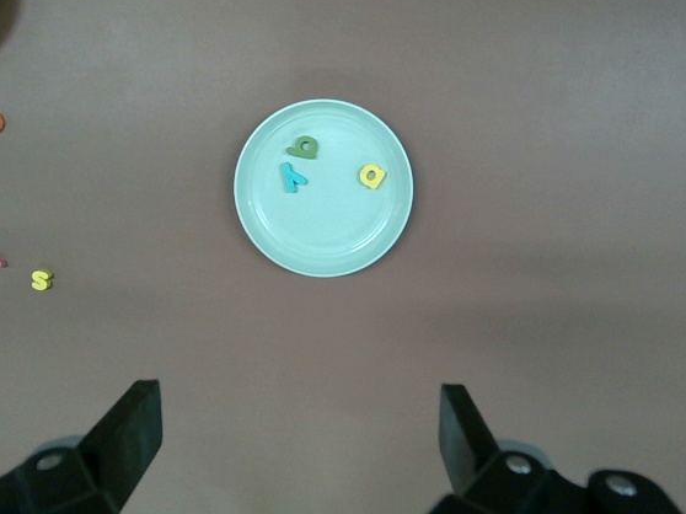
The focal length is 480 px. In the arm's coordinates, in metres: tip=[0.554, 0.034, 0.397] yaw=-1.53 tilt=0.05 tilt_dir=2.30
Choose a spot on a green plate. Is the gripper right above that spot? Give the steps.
Green plate: pixel (322, 231)
Going straight down, the gripper lands at: (336, 221)
Error right in the image ≈ -0.016 m
Error up in the image ≈ -0.011 m
Image right, in the arm's axes = (cos(yaw), sin(yaw)) = (cos(-1.53), sin(-1.53)) = (0.041, -0.999)
Image up, in the arm's axes = (-sin(yaw), cos(yaw)) = (0.999, 0.041)
Move = error right × image right + error up × image up = -0.016 × (0.041, -0.999) + (-0.011) × (0.999, 0.041) = (-0.012, 0.016) m
New position = tip + move = (0.554, 0.034) + (-0.012, 0.016) = (0.542, 0.050) m
Distance to move = √((-0.012)² + 0.016²) = 0.02000 m
Lined up (within 0.02 m)? 0.02000 ≥ 0.02, so no
